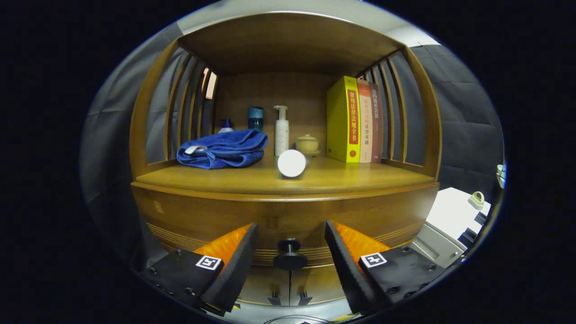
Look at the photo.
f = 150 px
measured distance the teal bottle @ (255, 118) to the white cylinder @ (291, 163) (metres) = 0.32
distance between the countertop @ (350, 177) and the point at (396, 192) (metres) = 0.07
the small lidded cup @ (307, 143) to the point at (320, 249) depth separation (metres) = 0.28
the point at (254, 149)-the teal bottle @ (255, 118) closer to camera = point at (254, 149)
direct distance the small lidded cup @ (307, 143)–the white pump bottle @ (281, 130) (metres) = 0.10
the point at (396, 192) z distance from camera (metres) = 0.16
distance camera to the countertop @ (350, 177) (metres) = 0.21
